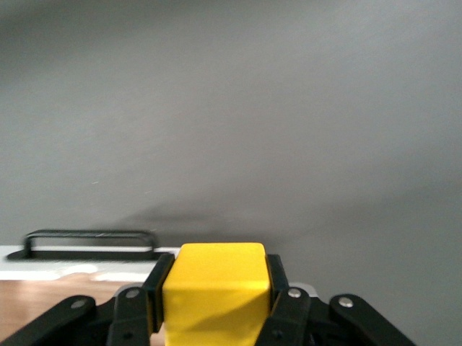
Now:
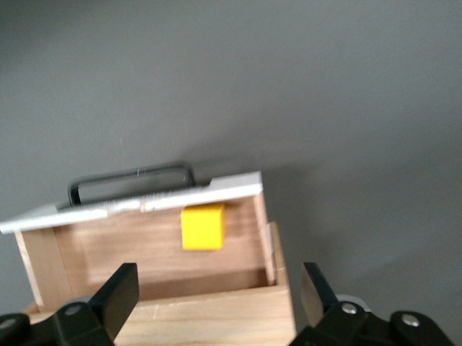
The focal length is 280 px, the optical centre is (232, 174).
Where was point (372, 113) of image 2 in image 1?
[348, 196]
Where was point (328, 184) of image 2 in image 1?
[297, 258]
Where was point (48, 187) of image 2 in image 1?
[12, 216]
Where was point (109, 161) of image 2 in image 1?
[80, 200]
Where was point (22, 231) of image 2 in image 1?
out of view
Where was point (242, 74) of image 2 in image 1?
[227, 139]
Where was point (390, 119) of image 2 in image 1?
[364, 204]
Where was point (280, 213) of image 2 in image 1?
hidden
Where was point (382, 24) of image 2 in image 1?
[368, 115]
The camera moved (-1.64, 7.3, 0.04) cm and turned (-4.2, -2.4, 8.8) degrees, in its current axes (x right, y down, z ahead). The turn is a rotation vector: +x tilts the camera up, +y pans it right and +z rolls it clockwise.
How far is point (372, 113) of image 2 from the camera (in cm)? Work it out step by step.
Same point in image 1: (348, 196)
Lens distortion: small
Without the rotation = (348, 196) rotated by (4.2, 2.4, -8.8) degrees = (362, 157)
Disparity in y = 157 - 113 = 44 px
Pixels from centre = 157 - 174 = -17 px
Depth = (focal length · move down - pixels from centre · move ahead) / disparity = (280 · 7.3 - (-17) · 0.04) / 44 = (2044 - (-0.68)) / 44 = 2044.68 / 44 = 46.5 cm
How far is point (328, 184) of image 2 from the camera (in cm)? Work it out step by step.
Same point in image 1: (297, 258)
Lens distortion: small
Without the rotation = (297, 258) rotated by (4.2, 2.4, -8.8) degrees = (319, 225)
Disparity in y = 225 - 184 = 41 px
Pixels from centre = 225 - 174 = 51 px
Depth = (focal length · move down - pixels from centre · move ahead) / disparity = (280 · 7.3 - 51 · 0.04) / 41 = (2044 - 2.04) / 41 = 2041.96 / 41 = 49.8 cm
